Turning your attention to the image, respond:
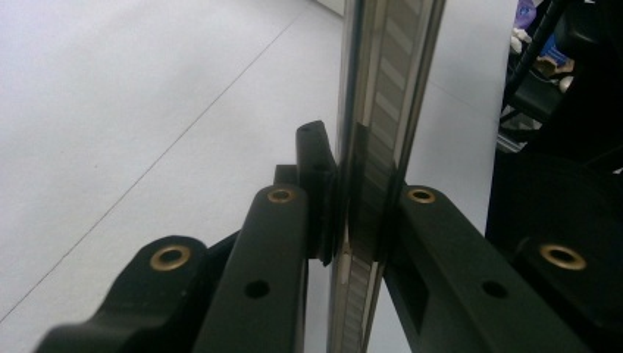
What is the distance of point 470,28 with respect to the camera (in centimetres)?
35.0

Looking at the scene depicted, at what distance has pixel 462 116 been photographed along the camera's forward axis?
0.891ft

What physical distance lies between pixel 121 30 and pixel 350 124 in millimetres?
219

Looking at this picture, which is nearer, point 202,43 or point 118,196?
point 118,196

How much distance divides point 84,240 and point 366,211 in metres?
0.141

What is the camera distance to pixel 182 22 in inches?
9.17

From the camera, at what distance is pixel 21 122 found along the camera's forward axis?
0.166 meters

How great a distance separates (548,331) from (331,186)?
0.053 m

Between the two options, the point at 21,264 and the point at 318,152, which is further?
the point at 21,264

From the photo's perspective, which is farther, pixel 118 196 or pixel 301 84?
pixel 301 84

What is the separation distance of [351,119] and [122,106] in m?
0.172

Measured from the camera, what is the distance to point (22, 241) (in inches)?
5.56

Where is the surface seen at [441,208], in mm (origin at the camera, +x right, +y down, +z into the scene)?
(31, 8, 77)

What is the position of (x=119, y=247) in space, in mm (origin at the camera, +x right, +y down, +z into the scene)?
(-92, 34, 151)

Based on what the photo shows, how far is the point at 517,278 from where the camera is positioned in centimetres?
5.5

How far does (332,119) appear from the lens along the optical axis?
22.7 cm

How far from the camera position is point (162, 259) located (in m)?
0.063

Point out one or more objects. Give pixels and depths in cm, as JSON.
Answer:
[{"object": "case", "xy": [382, 111], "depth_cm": 6.4}]
